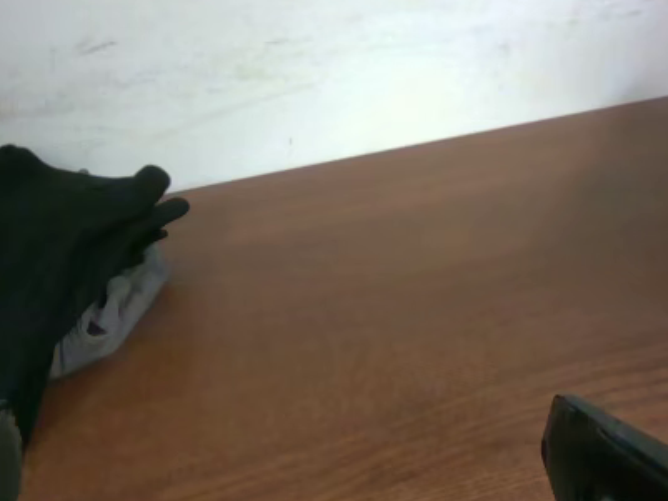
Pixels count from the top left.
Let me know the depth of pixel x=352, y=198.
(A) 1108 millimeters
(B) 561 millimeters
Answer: B
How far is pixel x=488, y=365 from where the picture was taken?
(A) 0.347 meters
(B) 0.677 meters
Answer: A
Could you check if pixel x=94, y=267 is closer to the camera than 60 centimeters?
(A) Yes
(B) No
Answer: A
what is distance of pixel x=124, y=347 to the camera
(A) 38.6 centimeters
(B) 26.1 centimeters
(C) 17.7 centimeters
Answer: A
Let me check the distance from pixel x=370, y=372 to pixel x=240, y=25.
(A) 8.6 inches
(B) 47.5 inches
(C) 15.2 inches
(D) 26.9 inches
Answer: C
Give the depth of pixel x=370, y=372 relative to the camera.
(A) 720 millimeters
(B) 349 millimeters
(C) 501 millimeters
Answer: B
